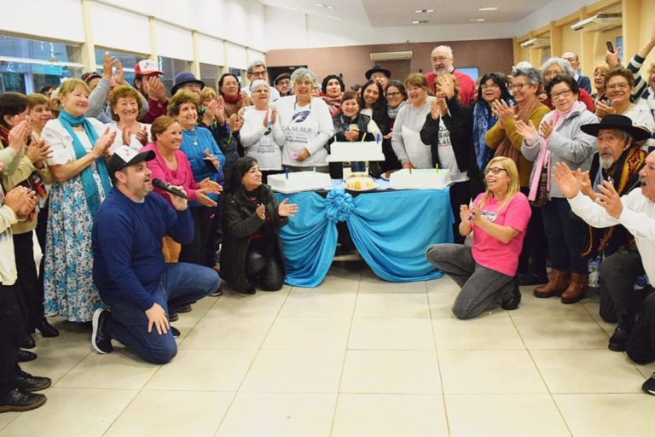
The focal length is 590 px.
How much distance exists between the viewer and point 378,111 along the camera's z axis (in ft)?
16.8

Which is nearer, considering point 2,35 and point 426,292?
point 426,292

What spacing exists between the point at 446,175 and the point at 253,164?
1.41m

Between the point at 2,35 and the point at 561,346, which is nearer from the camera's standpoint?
the point at 561,346

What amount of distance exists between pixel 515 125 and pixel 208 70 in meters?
9.54

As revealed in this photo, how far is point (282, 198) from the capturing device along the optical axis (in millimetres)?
4414

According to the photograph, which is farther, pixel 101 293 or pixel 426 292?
pixel 426 292

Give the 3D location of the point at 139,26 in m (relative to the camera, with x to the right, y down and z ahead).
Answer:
(-2.75, -2.81, 8.70)

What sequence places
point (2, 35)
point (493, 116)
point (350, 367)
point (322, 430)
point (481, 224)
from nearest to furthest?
point (322, 430) → point (350, 367) → point (481, 224) → point (493, 116) → point (2, 35)

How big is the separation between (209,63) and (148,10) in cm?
309

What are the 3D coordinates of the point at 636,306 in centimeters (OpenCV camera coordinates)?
(162, 46, 312)

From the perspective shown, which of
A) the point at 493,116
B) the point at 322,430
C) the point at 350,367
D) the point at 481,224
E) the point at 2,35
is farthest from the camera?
the point at 2,35

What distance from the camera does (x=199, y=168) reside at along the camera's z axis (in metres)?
4.09

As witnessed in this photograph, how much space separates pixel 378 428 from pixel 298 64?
588 inches

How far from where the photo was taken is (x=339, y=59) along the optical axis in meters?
16.5

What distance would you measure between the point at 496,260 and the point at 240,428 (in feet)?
6.30

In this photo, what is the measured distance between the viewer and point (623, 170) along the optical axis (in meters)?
3.25

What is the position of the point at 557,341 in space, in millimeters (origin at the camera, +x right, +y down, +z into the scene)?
(1240, 665, 3209)

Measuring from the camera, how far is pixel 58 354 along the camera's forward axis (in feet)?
10.9

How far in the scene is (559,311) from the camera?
3678 millimetres

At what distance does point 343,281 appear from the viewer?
4453 mm

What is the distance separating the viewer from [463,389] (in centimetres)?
272

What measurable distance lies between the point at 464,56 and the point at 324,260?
1343 cm
